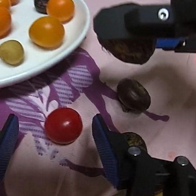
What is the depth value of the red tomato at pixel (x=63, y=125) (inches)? 5.0 in
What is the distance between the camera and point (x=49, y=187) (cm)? 12.0 cm
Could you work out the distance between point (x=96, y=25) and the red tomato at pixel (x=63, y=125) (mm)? 77 mm
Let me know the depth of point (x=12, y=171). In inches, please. 4.6 in
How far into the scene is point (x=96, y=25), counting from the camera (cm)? 9.0 cm
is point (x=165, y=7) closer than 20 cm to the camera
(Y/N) Y
